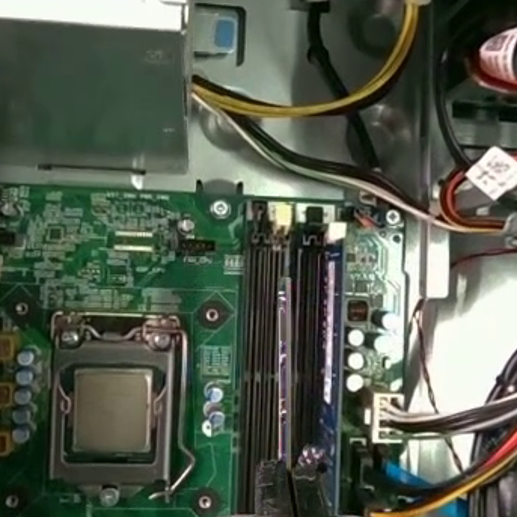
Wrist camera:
Going by the picture, should the CPU socket be shifted right or left to make it less off-centre?
Answer:
right
After spinning the image a half circle, would the CPU socket lie right or left of centre?
Answer:
right
